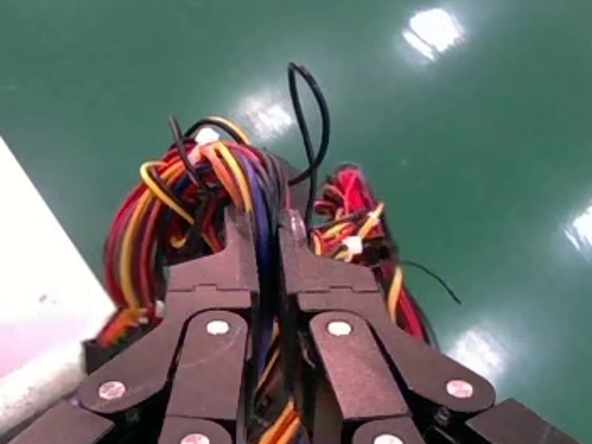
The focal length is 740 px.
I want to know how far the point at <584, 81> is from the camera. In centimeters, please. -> 255 cm.
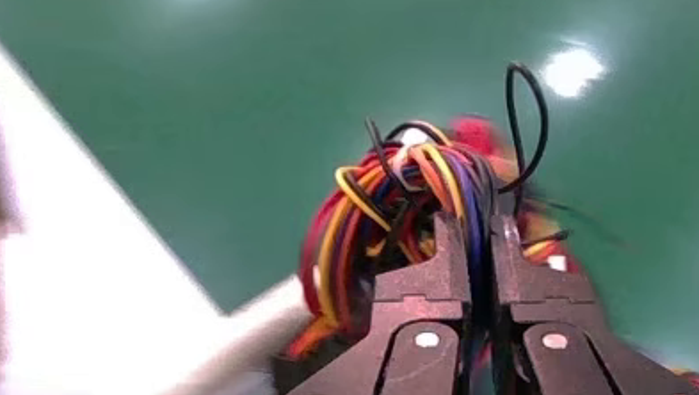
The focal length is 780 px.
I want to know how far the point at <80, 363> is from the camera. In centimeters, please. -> 58 cm.
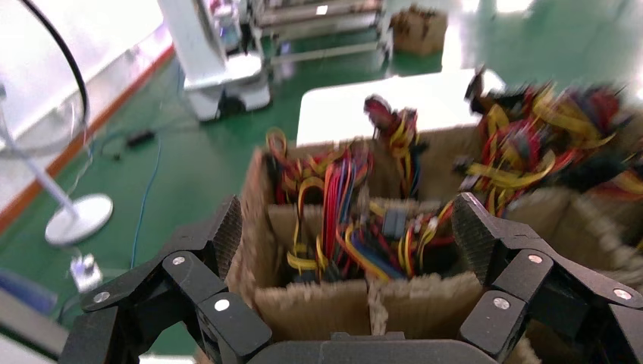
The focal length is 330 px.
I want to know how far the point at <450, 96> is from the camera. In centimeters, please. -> 87 cm.
